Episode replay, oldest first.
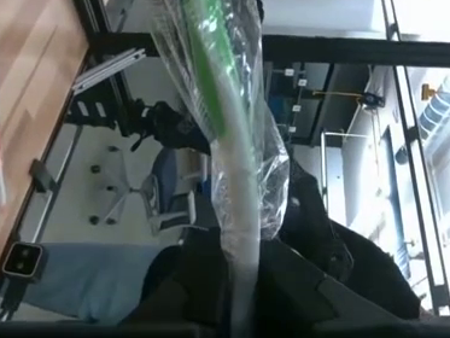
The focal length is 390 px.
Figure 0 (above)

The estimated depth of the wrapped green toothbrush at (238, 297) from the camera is 8 cm.
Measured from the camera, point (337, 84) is 496 cm away.
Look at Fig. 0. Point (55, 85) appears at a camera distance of 61 cm.
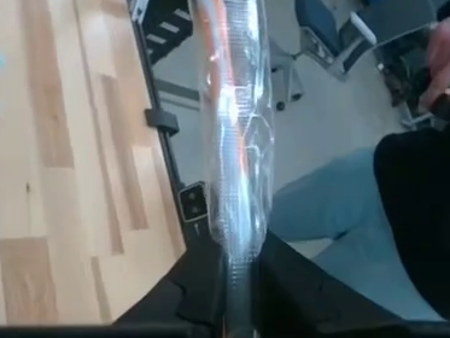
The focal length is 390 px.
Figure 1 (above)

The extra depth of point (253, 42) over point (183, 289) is 3 cm.
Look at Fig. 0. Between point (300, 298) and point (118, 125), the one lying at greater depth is point (118, 125).
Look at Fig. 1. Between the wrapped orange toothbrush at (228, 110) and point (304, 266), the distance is 4 cm.
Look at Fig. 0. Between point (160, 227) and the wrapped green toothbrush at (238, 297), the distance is 301 cm.
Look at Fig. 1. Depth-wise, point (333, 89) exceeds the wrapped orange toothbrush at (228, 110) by 387 cm.
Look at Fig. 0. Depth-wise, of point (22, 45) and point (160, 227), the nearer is point (22, 45).
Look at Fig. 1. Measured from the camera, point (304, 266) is 8 cm away.
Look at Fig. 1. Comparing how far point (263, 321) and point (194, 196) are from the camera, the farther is point (194, 196).
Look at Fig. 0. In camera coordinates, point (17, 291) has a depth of 50 cm.
